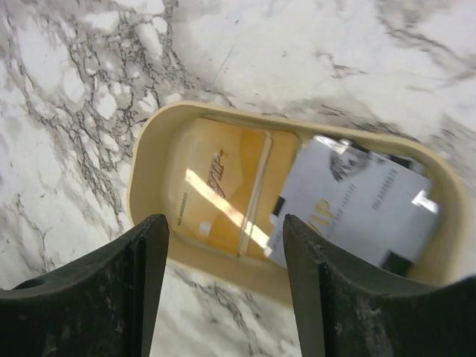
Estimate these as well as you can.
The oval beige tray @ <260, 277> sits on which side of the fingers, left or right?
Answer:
right
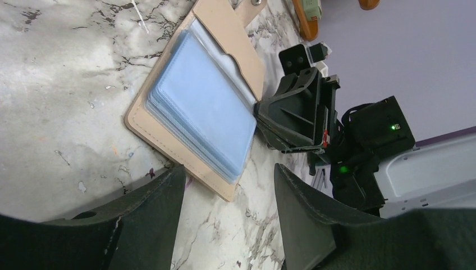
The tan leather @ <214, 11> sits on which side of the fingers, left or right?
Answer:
left
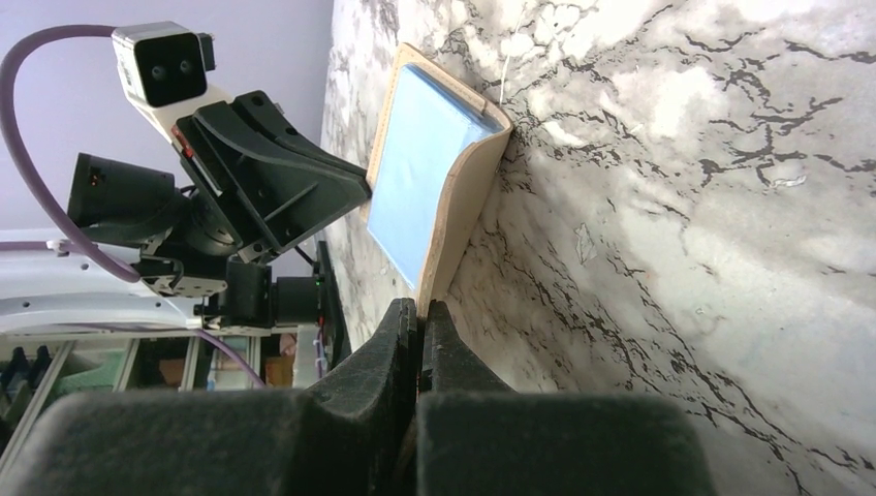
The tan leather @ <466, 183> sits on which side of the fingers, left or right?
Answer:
right
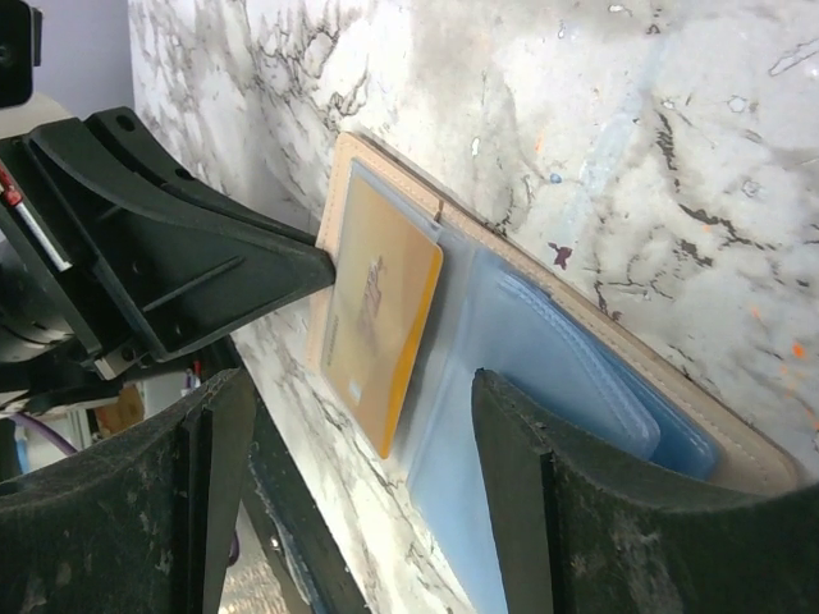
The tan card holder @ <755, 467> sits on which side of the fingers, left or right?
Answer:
right
